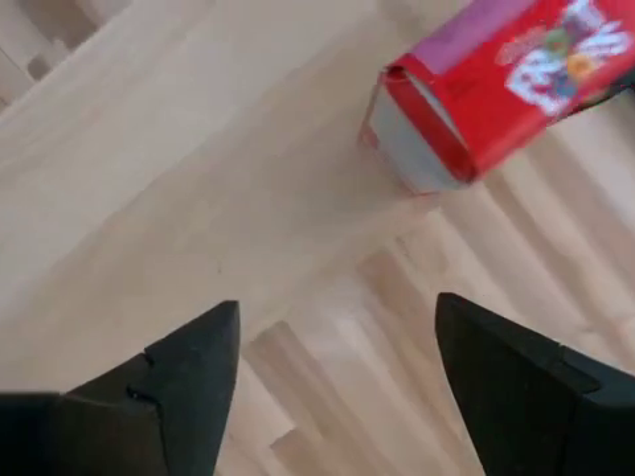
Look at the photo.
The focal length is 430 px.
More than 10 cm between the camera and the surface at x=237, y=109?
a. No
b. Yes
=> b. Yes
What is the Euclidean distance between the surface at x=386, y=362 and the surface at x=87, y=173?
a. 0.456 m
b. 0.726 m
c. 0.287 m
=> c. 0.287 m
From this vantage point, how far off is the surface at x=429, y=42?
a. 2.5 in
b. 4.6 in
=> b. 4.6 in
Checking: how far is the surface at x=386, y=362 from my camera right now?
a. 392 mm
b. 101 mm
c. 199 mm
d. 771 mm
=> a. 392 mm
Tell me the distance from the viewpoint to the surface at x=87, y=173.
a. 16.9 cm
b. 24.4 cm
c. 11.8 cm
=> b. 24.4 cm
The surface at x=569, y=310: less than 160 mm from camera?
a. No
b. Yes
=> a. No
